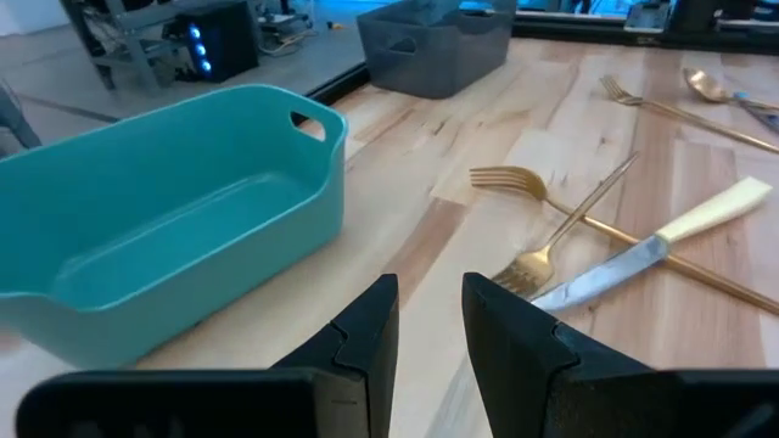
### Give the horizontal direction the thin fork at pixel <621, 96> has to move in to be centred in the image.
[1] right
[2] left
2

### So to get the handle at pixel <745, 195> to the thin fork at pixel <621, 96>, are we moving it closer to the camera or farther from the camera?
[1] closer
[2] farther
2

### is the handle at pixel <745, 195> on the right of the claw?
[1] Yes
[2] No
1

### Which way, up or down in the image, would the thin fork at pixel <621, 96> have to slide to end up at the handle at pixel <745, 195>?
[1] down
[2] up
1

